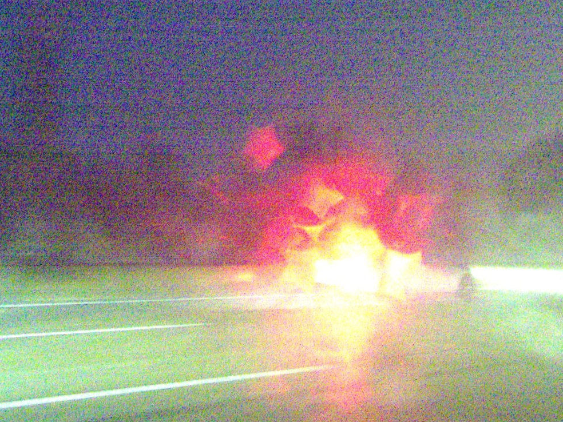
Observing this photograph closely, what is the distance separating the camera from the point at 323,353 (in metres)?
7.38

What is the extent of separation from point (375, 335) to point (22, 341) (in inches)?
204

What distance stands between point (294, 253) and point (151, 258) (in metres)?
6.30

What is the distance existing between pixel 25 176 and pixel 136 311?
6.00 meters

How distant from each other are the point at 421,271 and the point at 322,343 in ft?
24.4

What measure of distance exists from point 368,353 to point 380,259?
671cm

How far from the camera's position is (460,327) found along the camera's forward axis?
9.91m

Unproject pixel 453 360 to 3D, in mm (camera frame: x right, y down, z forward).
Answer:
(2169, 1819, 7124)

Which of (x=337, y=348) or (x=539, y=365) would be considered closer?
(x=539, y=365)

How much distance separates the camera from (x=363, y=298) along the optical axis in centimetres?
1359

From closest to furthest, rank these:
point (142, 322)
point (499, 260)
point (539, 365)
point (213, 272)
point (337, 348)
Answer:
point (539, 365) → point (337, 348) → point (142, 322) → point (213, 272) → point (499, 260)

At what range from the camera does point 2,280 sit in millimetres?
12531

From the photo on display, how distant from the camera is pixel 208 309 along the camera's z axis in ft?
37.1

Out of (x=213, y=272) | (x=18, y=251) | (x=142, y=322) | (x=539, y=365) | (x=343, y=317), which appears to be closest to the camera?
(x=539, y=365)

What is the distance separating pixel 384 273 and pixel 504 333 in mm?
4966

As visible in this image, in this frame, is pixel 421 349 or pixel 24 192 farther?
pixel 24 192

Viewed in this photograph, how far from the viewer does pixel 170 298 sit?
1334 cm

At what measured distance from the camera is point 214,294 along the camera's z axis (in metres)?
14.5

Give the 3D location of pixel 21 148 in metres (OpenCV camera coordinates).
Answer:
(-6.68, -1.55, 14.29)

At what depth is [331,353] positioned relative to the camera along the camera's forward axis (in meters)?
7.34

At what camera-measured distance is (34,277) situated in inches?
509

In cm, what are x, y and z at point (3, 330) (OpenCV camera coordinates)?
(-416, 173, 818)

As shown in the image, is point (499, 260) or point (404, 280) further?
point (499, 260)
